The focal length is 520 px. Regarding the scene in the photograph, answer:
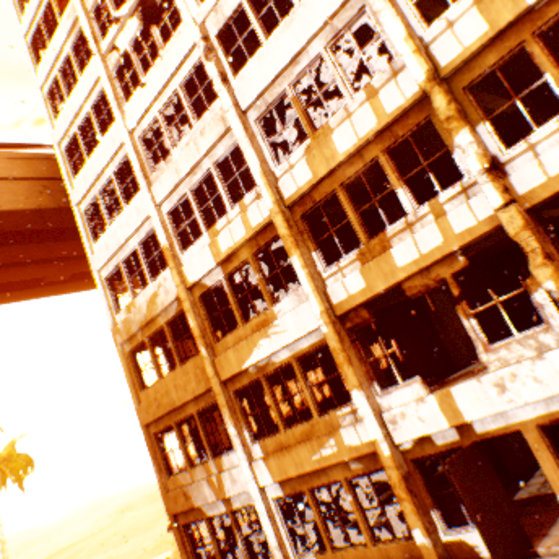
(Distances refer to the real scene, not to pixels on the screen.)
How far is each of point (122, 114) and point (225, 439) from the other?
760 inches

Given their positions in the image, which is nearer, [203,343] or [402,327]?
[203,343]

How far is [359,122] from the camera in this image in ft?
36.6

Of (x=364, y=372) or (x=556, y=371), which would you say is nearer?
(x=556, y=371)

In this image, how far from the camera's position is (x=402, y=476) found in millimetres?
11687

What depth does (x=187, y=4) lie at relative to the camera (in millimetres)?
14773

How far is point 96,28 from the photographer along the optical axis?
61.4 ft

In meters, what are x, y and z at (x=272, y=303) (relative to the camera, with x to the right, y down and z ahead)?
(-0.18, 0.55, 14.19)

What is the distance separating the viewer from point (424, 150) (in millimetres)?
14133

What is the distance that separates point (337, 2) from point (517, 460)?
41.7ft

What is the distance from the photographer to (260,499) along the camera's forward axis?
600 inches

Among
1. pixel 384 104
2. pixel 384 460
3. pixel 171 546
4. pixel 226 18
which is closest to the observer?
pixel 384 104

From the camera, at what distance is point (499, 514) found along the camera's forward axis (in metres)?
10.3

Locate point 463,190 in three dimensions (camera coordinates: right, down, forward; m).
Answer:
(3.60, -1.76, 9.93)

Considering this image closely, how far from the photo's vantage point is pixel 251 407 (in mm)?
22496

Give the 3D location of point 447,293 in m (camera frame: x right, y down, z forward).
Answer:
(5.24, 0.34, 16.26)

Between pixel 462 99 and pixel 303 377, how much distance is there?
25.6 feet

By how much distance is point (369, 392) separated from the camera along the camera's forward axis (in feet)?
39.9

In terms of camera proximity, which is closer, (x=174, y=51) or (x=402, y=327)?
(x=174, y=51)

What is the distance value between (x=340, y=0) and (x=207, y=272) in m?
8.41

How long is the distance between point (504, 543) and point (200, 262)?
1013 centimetres

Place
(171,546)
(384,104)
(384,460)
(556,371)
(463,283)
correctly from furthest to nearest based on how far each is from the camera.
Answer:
(171,546), (463,283), (384,460), (384,104), (556,371)

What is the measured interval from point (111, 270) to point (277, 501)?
10164mm
